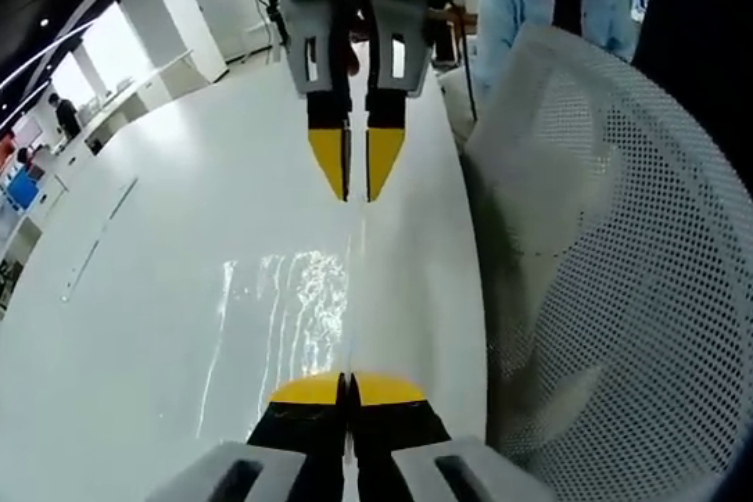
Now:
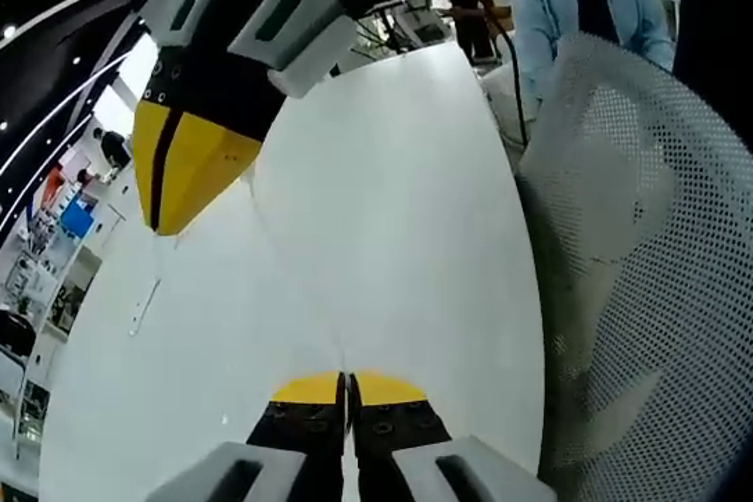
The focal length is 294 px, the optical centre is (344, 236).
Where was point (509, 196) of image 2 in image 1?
[456, 187]
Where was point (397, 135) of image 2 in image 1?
hidden
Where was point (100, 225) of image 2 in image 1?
[44, 196]
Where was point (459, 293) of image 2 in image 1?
[393, 276]
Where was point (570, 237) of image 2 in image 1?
[515, 229]
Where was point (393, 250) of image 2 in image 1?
[327, 229]
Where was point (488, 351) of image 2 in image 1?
[423, 338]
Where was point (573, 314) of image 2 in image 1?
[515, 305]
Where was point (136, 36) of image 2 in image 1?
[105, 4]
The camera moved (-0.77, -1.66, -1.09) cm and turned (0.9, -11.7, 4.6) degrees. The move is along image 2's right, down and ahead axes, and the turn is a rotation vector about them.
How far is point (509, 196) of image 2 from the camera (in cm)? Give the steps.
Match in image 1: (456, 187)
Lens distortion: too large to triangulate
Depth ≈ 25.4 cm
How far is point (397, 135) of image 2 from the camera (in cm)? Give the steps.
Match in image 1: hidden, so can't triangulate
Depth ≈ 40.9 cm
